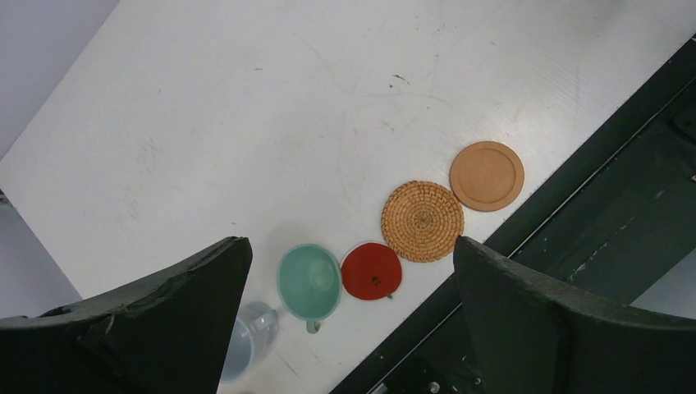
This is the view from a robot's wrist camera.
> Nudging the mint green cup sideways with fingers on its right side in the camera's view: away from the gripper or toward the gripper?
Away from the gripper.
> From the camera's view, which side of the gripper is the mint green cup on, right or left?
Left.
